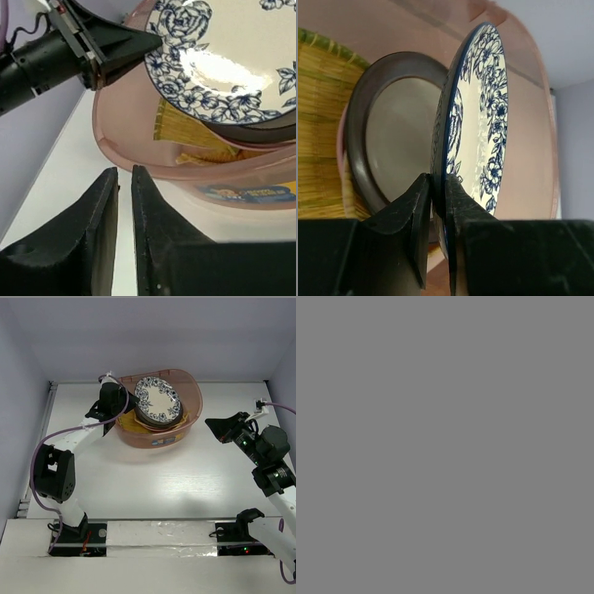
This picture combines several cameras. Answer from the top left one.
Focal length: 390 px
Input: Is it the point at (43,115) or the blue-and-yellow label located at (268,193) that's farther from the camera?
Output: As for the point at (43,115) and the blue-and-yellow label located at (268,193), the farther away is the point at (43,115).
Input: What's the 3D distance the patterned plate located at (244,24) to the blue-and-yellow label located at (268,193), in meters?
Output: The vector from the patterned plate located at (244,24) to the blue-and-yellow label located at (268,193) has a length of 0.173 m.
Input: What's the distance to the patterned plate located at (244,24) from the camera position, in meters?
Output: The range from the camera to the patterned plate located at (244,24) is 0.382 m.
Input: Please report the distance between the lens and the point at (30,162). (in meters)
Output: The estimated depth of the point at (30,162) from the camera is 0.896 m.
